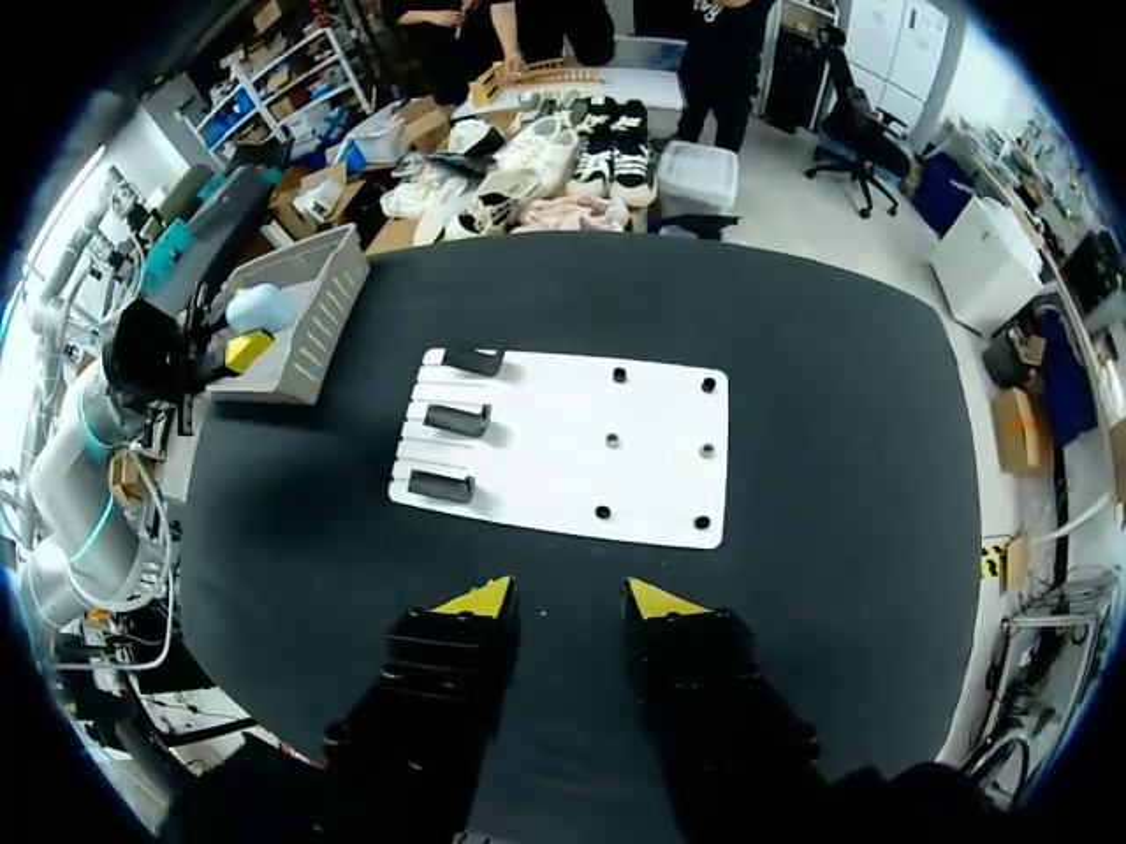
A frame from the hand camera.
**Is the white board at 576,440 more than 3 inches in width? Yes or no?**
Yes

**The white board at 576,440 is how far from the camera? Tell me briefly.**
Maybe 12.4 inches.

